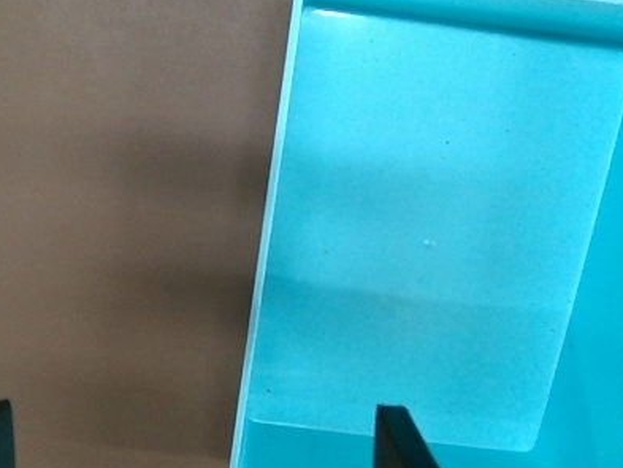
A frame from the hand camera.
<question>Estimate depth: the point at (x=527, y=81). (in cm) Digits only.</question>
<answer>41.0</answer>
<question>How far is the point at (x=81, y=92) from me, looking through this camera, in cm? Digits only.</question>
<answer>37.9</answer>
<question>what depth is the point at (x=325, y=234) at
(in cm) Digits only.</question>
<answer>42.4</answer>
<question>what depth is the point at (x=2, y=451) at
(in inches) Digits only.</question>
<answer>5.5</answer>
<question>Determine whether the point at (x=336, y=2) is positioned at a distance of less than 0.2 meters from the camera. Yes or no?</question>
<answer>No.</answer>
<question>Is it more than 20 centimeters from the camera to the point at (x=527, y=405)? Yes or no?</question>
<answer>Yes.</answer>
